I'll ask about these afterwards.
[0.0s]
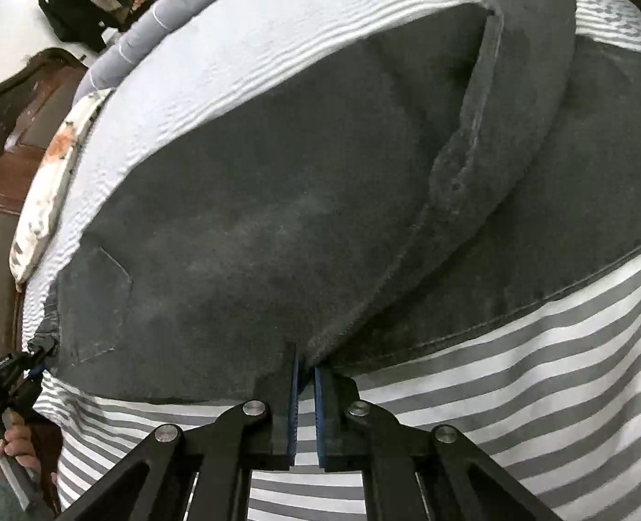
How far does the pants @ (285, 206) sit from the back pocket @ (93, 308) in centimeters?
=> 27.5 cm
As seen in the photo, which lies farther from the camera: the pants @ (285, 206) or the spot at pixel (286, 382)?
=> the pants @ (285, 206)
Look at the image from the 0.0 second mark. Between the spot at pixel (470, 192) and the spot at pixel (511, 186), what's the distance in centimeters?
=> 2.9 cm
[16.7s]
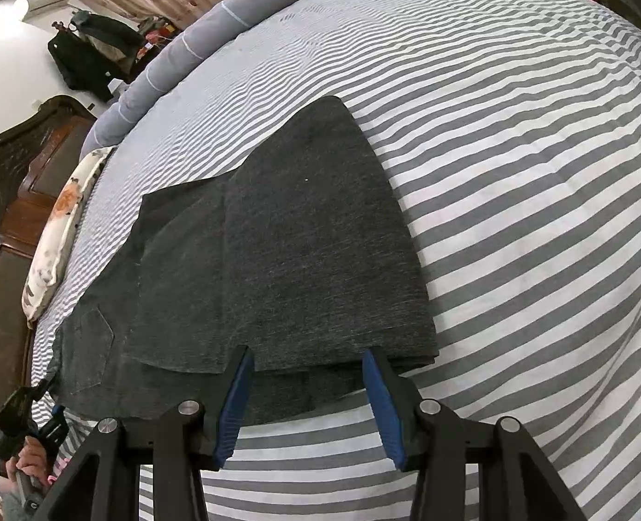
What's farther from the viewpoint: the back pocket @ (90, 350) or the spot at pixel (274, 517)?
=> the back pocket @ (90, 350)
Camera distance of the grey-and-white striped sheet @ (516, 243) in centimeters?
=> 12.4 cm
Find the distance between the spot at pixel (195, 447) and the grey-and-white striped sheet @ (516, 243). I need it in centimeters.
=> 16.3 cm
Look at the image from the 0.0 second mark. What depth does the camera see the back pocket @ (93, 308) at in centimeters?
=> 25.6 cm
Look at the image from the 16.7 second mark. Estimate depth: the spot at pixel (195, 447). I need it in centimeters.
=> 5.9 cm
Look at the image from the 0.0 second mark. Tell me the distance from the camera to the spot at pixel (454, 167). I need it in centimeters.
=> 13.6 cm
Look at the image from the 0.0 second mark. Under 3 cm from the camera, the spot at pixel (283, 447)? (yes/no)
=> no
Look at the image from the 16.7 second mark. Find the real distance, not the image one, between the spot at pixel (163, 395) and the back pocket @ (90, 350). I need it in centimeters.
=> 22.2 cm
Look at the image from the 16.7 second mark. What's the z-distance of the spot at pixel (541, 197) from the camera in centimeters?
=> 12.3 cm
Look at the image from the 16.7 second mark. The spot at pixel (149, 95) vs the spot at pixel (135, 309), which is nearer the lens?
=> the spot at pixel (135, 309)
